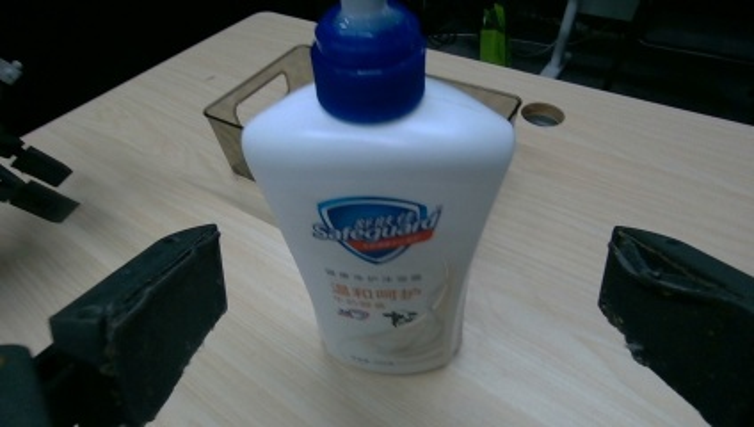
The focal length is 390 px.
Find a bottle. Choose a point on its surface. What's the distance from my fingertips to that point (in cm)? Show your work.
Where the fingertips would meet: at (406, 235), depth ≈ 11.2 cm
Bottle: at (377, 152), depth ≈ 12.4 cm
Forward = object depth - fingertip depth = 12.4 - 11.2 = 1.2 cm
Right of the fingertips ≈ -0.8 cm
Down from the fingertips ≈ -2.6 cm
Total distance = √(forward² + right² + down²) = √(1.2² + (-0.8)² + (-2.6)²) = 3.0 cm
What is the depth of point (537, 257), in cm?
32.8
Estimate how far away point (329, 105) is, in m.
0.122
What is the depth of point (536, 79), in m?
0.513
